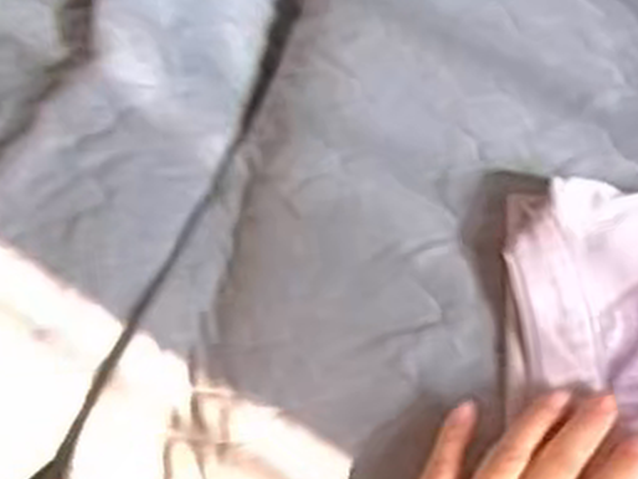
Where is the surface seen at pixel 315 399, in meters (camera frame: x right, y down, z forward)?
(0.000, 0.076, 0.588)

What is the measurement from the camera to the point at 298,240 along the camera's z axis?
0.64 meters

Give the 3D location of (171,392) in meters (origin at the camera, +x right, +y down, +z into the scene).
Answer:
(-0.069, 0.075, 0.613)

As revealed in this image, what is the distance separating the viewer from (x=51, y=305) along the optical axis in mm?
645

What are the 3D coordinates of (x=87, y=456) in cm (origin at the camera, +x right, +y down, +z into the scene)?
(-10.6, 10.3, 60.2)

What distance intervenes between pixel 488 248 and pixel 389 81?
0.402ft

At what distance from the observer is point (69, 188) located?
67.5 centimetres

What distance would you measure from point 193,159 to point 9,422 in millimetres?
168

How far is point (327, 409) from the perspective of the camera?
1.916 feet

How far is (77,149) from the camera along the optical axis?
684 millimetres

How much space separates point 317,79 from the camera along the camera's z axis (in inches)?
27.65

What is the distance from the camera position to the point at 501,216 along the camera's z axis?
62.0 centimetres

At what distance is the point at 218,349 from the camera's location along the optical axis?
62.2 centimetres

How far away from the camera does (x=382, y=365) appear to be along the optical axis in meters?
0.59
